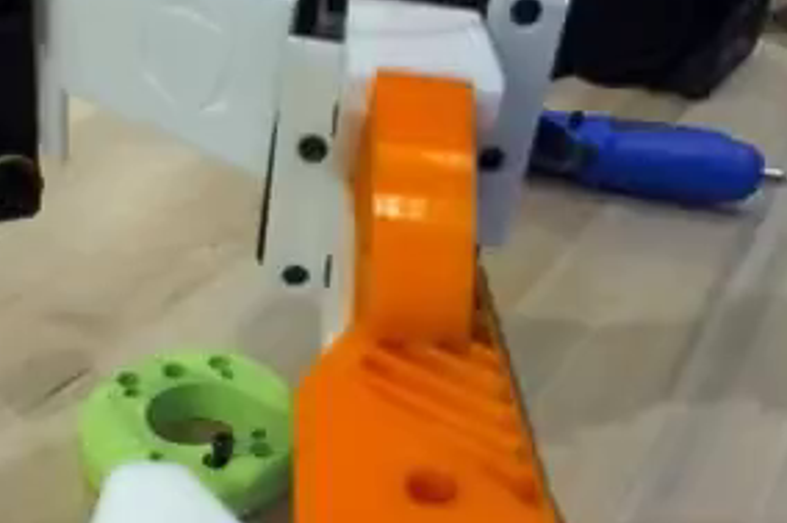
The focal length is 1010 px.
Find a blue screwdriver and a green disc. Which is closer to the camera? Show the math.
Blue screwdriver: at (658, 161), depth ~ 60.9 cm
Green disc: at (189, 410), depth ~ 41.9 cm
Depths: 41.9 < 60.9
Closer to the camera: green disc
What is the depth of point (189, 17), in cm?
28.2
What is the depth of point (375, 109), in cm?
18.3
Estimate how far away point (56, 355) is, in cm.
45.7
